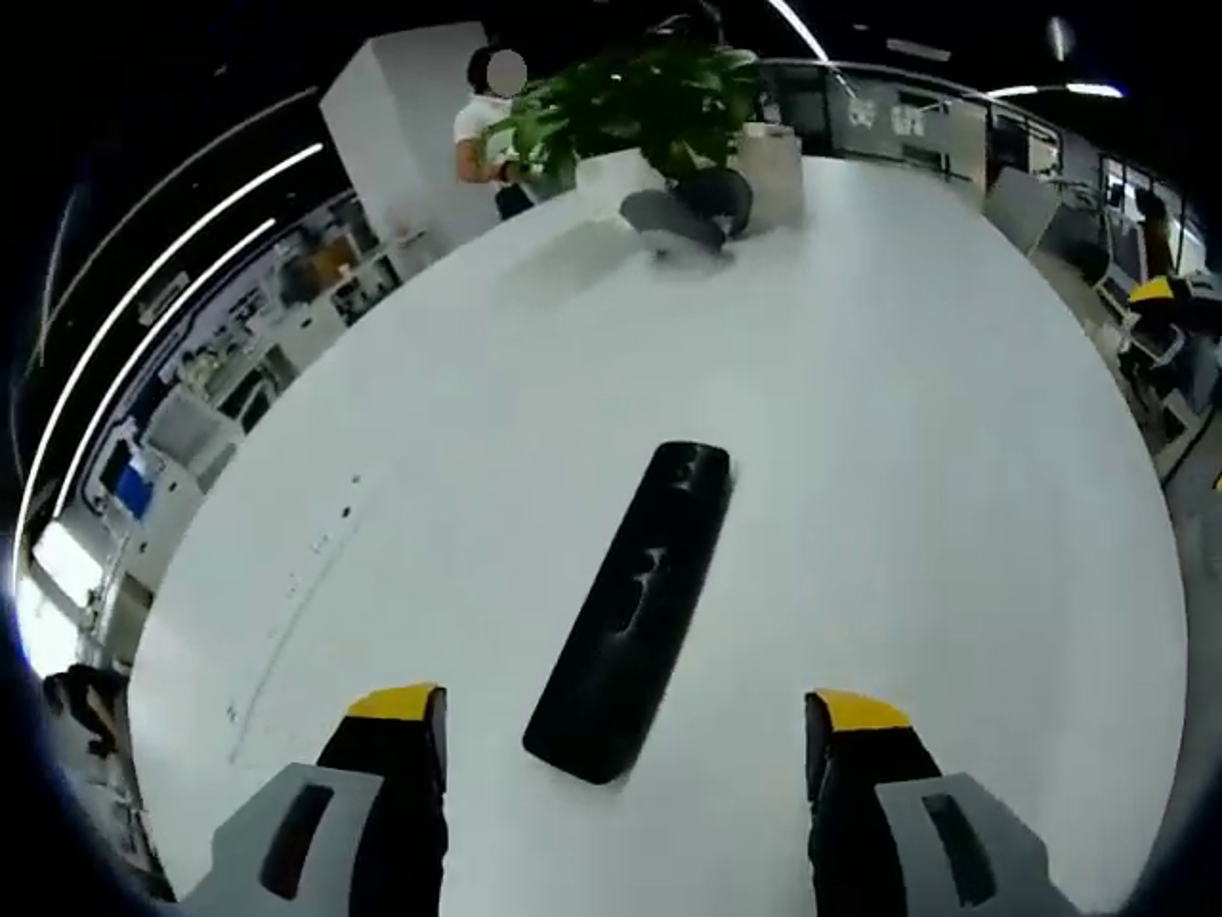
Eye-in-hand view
Determine whether the black remote control is narrower than 0.09 meters.
Answer:
yes
Tell me the distance from the viewpoint to the white table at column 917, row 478. Measure in m.
Answer:
0.166 meters
